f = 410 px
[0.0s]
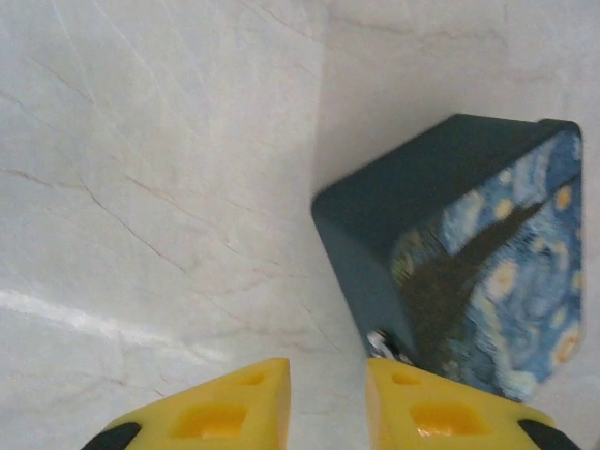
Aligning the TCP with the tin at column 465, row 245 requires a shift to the right.
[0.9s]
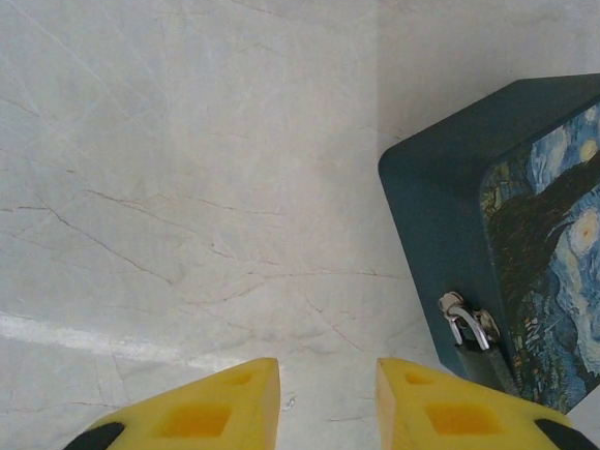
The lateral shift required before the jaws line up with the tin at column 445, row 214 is 5.4 centimetres right.
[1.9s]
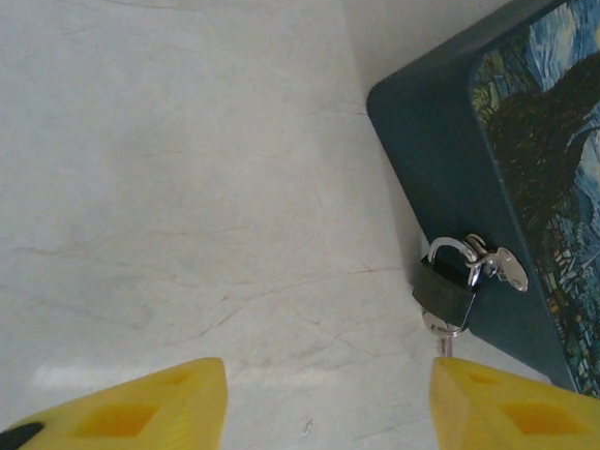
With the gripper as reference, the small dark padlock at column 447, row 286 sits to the right.
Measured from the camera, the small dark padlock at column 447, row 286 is 19.9 centimetres away.
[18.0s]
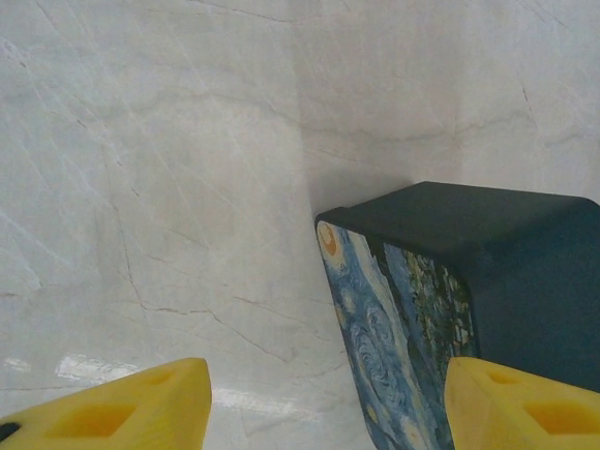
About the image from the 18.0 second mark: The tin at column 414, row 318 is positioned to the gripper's right.
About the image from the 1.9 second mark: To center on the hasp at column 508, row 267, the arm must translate right.
